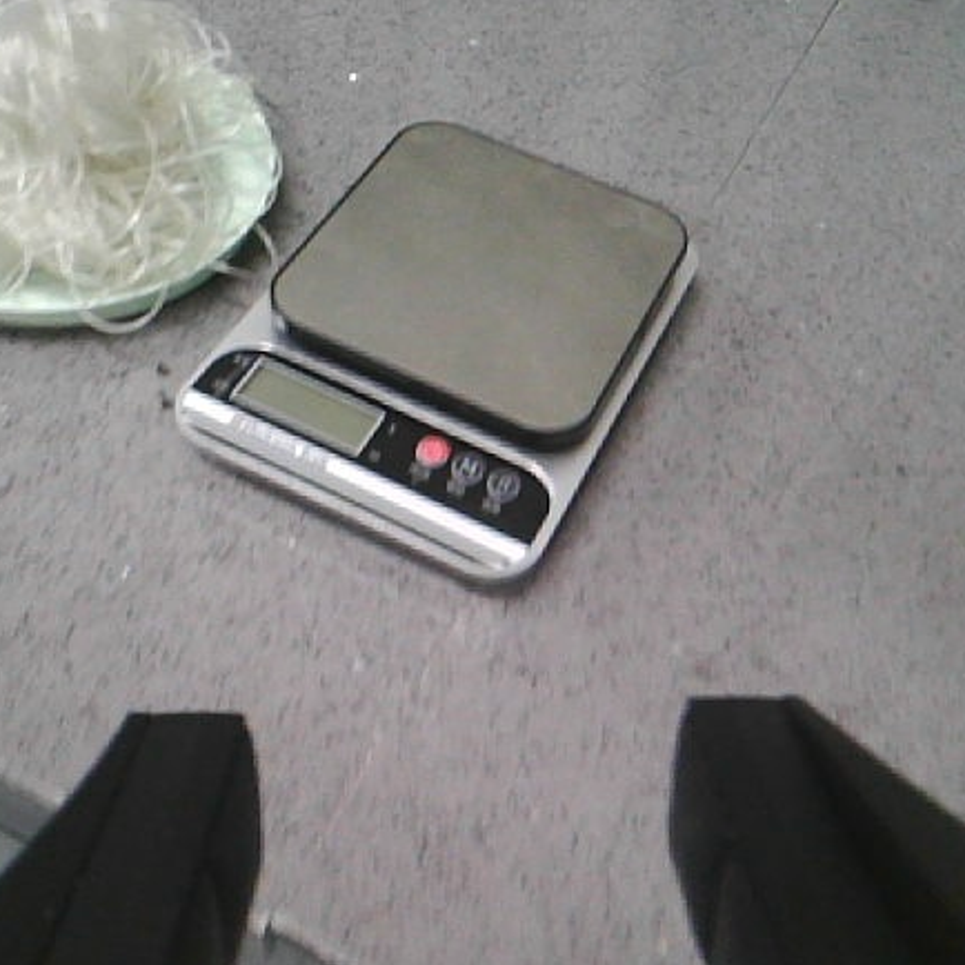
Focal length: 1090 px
distance from camera to the kitchen scale at pixel (430,376): 16 inches
the kitchen scale at pixel (430,376) width: 6 inches
